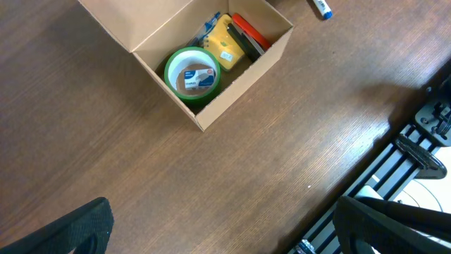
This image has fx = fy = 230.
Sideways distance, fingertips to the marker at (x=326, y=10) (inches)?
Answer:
Probably 7.2 inches to the right.
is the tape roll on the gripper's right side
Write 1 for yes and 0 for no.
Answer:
0
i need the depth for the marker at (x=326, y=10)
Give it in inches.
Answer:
16.4 inches, roughly.
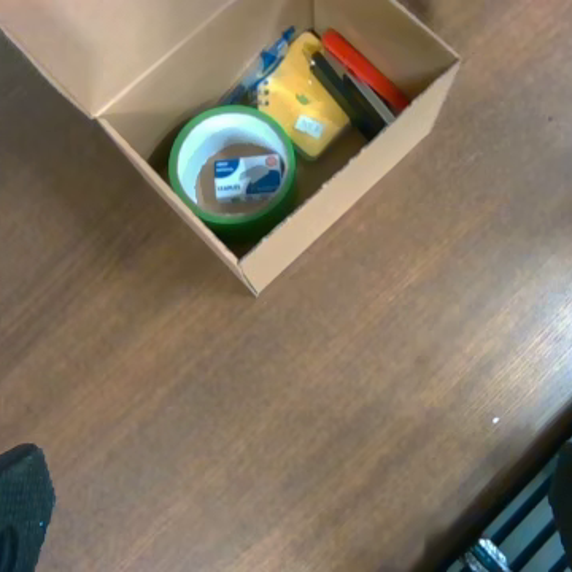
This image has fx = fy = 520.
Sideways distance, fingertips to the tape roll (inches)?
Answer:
Probably 2.3 inches to the left.
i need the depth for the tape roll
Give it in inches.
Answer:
15.1 inches, roughly.
